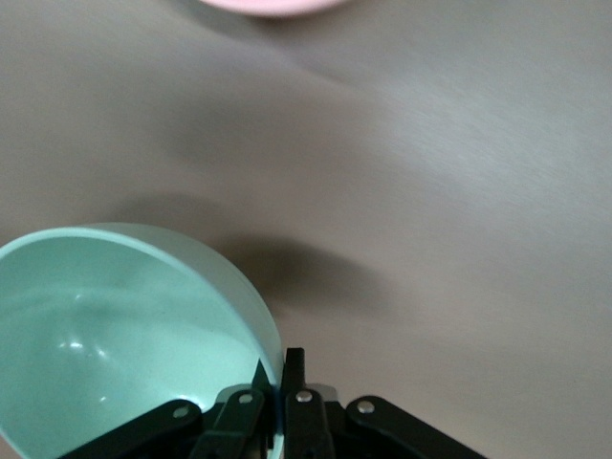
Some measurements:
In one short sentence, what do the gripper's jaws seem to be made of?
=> They seem to be made of black plastic or metal, held together with screws.
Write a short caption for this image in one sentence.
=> A black gripper holds a mint green bowl by its rim above a plain greyish surface.
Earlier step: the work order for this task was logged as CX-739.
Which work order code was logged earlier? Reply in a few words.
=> Work order CX-739
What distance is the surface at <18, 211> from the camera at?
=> 0.225 meters
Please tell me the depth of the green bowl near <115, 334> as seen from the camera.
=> 0.176 meters
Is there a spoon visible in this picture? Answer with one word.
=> No
